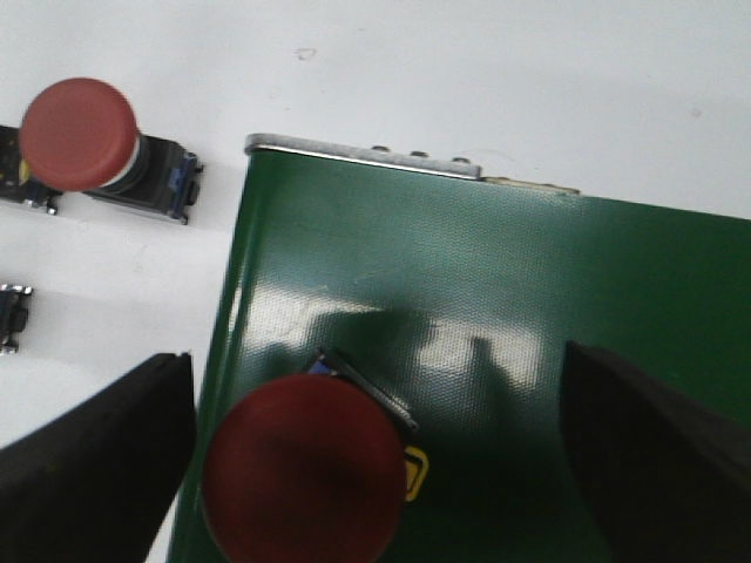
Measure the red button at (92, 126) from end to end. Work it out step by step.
Real span: about 3.7 cm
Endpoints: (26, 160), (130, 108)
Apparent span = sqrt((130 - 26)^2 + (160 - 108)^2) = 116 px
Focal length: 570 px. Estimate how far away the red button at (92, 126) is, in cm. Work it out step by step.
Depth = focal length * real span / apparent span = 570 * 3.7 / 116 = 18.2 cm
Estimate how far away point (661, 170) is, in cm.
26.1
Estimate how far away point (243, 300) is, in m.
0.19
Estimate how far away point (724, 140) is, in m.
0.26
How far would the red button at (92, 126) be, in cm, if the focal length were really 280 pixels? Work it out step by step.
Depth = focal length * real span / apparent span = 280 * 3.7 / 116 = 8.9 cm
